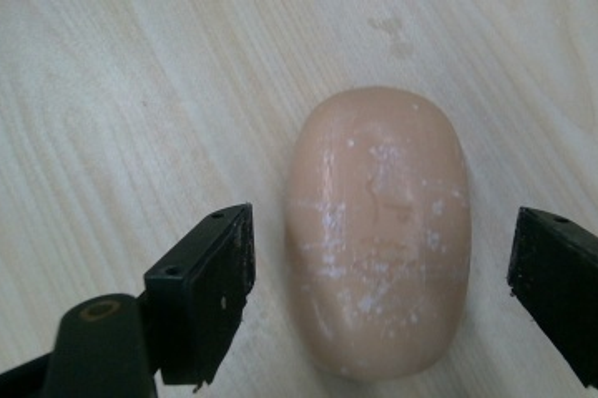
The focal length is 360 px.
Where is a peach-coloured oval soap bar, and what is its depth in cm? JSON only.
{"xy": [377, 204], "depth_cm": 10.3}
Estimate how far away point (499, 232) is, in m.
0.133
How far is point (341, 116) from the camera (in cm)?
10.9
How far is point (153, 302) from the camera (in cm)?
6.4
